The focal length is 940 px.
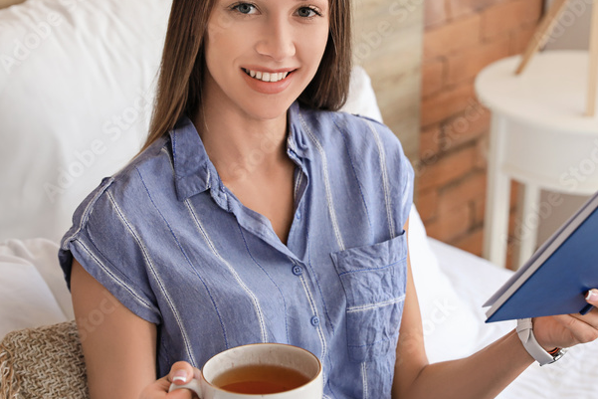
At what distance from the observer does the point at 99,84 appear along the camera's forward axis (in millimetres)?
1332

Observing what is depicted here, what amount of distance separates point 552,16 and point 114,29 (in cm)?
103

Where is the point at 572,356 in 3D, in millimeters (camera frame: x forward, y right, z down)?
(1495, 435, 250)

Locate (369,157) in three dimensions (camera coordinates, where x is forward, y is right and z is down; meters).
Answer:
(1.14, 0.09, -0.05)

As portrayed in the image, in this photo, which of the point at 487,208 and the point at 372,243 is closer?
the point at 372,243

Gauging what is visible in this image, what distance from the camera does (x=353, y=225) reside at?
110 cm

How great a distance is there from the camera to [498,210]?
2.12m

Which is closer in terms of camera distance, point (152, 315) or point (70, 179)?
point (152, 315)

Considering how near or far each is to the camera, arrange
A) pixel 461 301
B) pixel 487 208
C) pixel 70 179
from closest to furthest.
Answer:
pixel 70 179 → pixel 461 301 → pixel 487 208

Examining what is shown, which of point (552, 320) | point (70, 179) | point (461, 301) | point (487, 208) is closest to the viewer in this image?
point (552, 320)

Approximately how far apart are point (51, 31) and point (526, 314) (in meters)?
0.79

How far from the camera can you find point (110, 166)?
132cm

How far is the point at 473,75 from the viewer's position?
2359mm

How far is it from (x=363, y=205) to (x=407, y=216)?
0.07 m

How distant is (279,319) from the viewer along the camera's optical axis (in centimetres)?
102

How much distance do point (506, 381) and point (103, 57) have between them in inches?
28.5

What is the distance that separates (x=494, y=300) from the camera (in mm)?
886

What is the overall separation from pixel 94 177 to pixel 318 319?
427 mm

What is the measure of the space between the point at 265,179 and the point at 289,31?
184 millimetres

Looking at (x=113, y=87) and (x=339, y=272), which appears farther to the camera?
(x=113, y=87)

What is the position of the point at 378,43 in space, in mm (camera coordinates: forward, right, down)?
(2017, 171, -335)

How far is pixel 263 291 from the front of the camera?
1.01 m

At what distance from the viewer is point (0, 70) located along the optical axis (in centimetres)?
125
